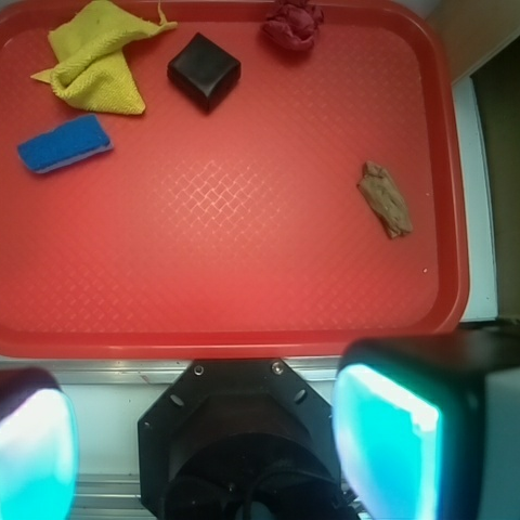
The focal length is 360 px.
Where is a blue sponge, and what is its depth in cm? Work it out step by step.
Position in the image: (64, 144)
Opposite edges: (23, 160), (104, 130)
Apparent size = sqrt((104 - 23)**2 + (160 - 130)**2) = 86 px
Real size ~ 6.7 cm
Distance from the camera = focal length * real size / apparent size = 360 * 6.7 / 86 = 28.0 cm
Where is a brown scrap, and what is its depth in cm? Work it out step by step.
Position in the image: (386, 199)
Opposite edges: (364, 164), (407, 233)
Apparent size = sqrt((407 - 364)**2 + (233 - 164)**2) = 81 px
Real size ~ 6.5 cm
Distance from the camera = focal length * real size / apparent size = 360 * 6.5 / 81 = 28.9 cm
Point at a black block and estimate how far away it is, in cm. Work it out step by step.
Position in the image: (204, 72)
Opposite edges: (181, 50), (228, 92)
Apparent size = sqrt((228 - 181)**2 + (92 - 50)**2) = 63 px
Real size ~ 4.8 cm
Distance from the camera = focal length * real size / apparent size = 360 * 4.8 / 63 = 27.4 cm
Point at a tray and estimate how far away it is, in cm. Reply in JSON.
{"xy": [205, 325], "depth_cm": 27.7}
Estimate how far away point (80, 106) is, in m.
0.278
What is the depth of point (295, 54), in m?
0.296
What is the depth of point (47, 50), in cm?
29.0
